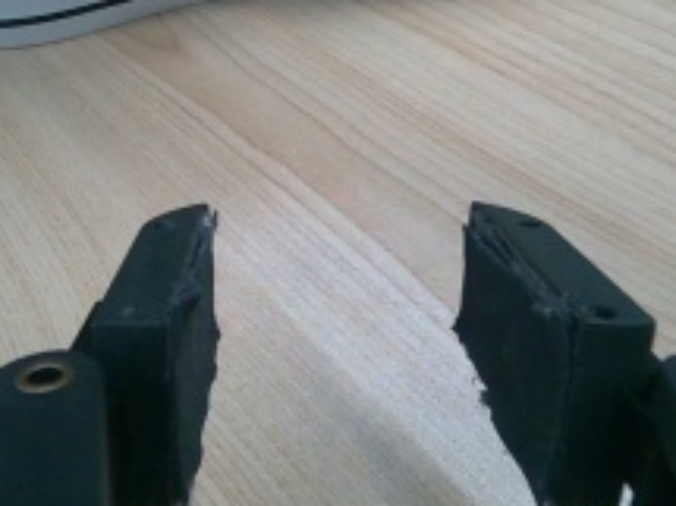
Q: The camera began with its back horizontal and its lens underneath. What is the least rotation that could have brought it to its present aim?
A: 35 degrees.
